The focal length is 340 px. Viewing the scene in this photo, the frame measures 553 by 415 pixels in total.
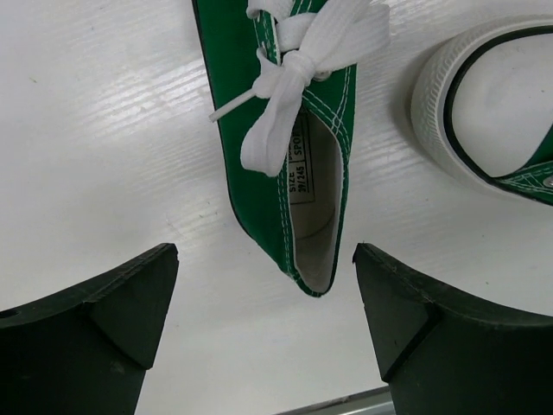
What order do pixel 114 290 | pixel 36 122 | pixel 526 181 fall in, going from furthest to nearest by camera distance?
pixel 36 122, pixel 526 181, pixel 114 290

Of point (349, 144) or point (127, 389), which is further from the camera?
point (349, 144)

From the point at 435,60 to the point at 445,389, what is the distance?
153 millimetres

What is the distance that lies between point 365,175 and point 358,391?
0.185 m

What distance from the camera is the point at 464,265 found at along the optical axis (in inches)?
9.19

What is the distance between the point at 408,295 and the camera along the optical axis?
8.9cm

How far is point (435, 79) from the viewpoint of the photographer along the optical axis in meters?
0.160

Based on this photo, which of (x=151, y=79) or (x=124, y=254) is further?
(x=124, y=254)

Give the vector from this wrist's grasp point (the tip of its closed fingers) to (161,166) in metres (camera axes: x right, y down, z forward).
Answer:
(-0.066, -0.044, 0.057)

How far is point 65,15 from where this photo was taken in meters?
0.176

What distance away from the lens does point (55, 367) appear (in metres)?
0.070

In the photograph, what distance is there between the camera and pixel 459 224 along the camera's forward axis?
0.222m

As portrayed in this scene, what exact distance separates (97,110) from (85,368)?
160 mm

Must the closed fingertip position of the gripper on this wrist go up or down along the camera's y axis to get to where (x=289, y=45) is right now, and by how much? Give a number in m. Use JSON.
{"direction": "up", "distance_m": 0.071}

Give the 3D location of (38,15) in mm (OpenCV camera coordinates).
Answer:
(-126, -103, 175)

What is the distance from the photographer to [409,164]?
20.7 cm

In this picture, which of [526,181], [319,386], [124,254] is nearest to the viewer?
[526,181]

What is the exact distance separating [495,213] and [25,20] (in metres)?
0.296

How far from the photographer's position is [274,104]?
10.6cm

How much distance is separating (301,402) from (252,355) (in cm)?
6.5

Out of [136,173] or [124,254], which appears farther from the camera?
[124,254]

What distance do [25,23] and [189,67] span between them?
0.087 metres

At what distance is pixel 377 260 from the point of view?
0.389ft

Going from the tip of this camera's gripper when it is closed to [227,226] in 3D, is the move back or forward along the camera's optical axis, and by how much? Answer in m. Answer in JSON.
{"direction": "forward", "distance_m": 0.072}

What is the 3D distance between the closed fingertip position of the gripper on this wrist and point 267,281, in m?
0.094

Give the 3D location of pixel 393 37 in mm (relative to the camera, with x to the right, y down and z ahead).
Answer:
(62, -94, 180)

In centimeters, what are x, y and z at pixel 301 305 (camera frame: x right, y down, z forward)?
(1.7, 6.8, 24.5)
